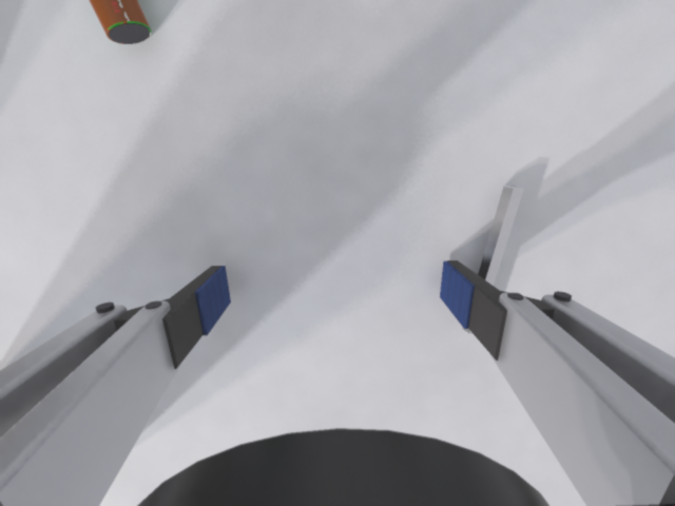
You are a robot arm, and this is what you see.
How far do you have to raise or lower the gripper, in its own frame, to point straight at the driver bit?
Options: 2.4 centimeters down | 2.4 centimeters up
2.4 centimeters up
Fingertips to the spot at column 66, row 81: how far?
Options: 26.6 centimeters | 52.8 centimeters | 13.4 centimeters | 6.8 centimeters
13.4 centimeters
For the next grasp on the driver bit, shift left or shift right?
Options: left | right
right
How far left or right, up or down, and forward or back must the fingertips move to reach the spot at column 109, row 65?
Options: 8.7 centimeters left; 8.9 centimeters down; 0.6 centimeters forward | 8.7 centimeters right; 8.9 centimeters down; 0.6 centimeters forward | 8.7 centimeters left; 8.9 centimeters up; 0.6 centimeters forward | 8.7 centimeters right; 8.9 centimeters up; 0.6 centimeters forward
8.7 centimeters left; 8.9 centimeters up; 0.6 centimeters forward
